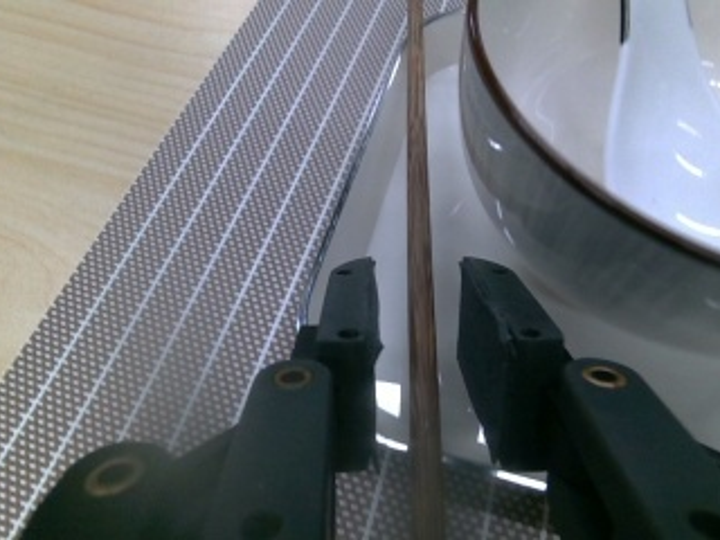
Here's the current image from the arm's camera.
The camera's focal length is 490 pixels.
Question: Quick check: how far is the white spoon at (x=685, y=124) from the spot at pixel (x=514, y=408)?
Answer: ~9.1 centimeters

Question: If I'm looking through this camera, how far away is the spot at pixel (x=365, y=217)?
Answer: ~14.7 centimeters

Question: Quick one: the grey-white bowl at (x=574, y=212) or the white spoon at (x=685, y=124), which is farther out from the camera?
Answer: the white spoon

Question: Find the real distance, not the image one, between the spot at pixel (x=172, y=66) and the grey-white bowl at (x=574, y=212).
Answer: ~16.9 centimeters

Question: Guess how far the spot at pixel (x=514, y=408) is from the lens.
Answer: ~7.4 centimeters

